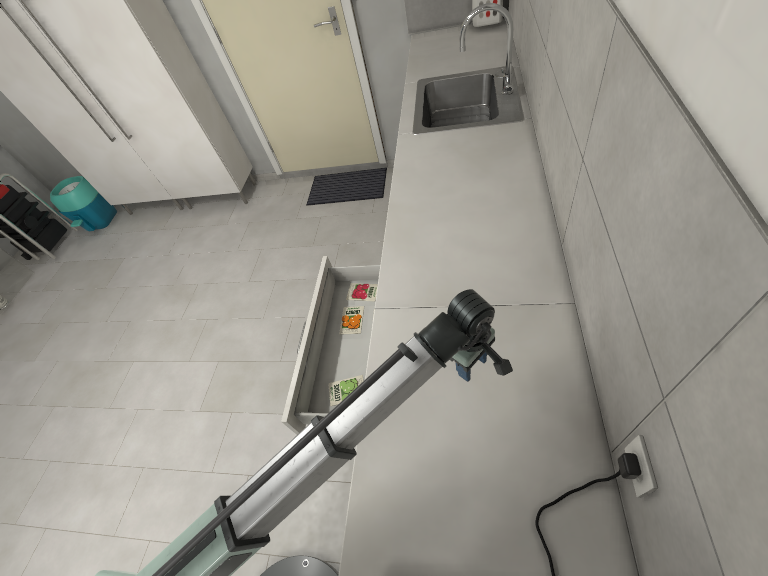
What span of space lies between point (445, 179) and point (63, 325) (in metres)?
2.904

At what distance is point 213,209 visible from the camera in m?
3.270

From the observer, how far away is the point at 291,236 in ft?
9.412

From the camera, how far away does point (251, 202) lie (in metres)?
3.225

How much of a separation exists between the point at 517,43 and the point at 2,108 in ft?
12.631

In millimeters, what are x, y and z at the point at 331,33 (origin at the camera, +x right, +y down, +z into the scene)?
(-321, -1558, 2383)

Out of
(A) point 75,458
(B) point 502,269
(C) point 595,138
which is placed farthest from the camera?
(A) point 75,458

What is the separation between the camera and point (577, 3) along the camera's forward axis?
3.078 ft

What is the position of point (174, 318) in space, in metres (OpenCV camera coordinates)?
(-1.398, 0.204, 2.597)

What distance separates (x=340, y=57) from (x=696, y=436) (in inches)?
105.51

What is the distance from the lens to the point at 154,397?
2249 mm

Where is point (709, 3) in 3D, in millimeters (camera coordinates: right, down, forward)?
(384, -336, 459)

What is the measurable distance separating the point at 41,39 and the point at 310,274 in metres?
2.064

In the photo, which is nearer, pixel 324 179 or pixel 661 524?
pixel 661 524

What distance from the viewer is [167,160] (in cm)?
289.8

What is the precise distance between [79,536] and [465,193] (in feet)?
7.753

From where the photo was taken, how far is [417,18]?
7.521ft

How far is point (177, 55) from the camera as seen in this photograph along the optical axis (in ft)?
8.041

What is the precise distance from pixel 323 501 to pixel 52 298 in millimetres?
2721

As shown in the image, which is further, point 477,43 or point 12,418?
point 12,418

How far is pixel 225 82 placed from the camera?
272.4cm

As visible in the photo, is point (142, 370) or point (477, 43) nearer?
point (477, 43)

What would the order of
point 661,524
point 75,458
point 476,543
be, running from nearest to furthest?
point 661,524
point 476,543
point 75,458
